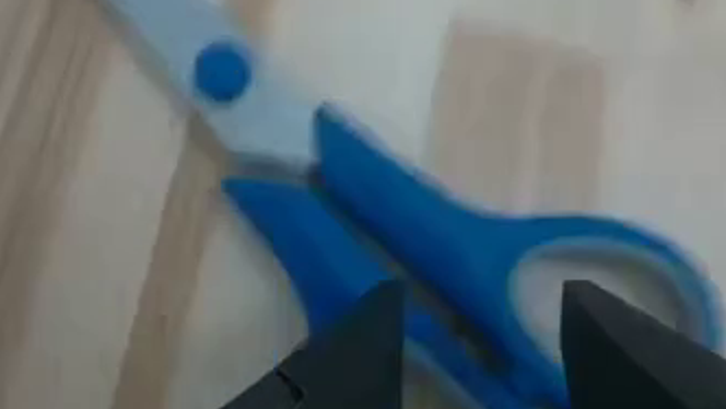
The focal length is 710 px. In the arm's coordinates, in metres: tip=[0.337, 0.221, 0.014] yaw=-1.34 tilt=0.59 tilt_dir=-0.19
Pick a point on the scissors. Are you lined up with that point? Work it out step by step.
Scissors: at (348, 187)
Going straight down, the gripper lands at: (449, 309)
Gap right in the picture ≈ -0.018 m
Gap up in the picture ≈ 0.022 m
Picture right, in the arm's axes = (cos(yaw), sin(yaw)) = (cos(-1.34), sin(-1.34)) = (0.229, -0.973)
Picture up, in the arm's axes = (-sin(yaw), cos(yaw)) = (0.973, 0.229)
Move = gap right · picture right + gap up · picture up = -0.018 · (0.229, -0.973) + 0.022 · (0.973, 0.229) = (0.017, 0.023) m
New position = tip + move = (0.337, 0.221) + (0.017, 0.023) = (0.354, 0.244) m
Distance to move = √(0.017² + 0.023²) = 0.029 m
Lined up (within 0.02 m)? 0.029 ≥ 0.02, so no
